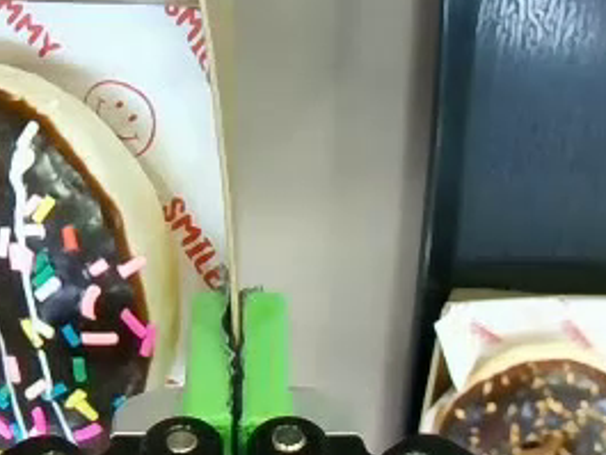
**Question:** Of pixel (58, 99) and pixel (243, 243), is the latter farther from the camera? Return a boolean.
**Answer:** true

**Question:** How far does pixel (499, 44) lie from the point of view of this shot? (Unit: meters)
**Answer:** 0.323 metres

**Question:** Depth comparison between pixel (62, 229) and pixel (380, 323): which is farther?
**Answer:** pixel (380, 323)

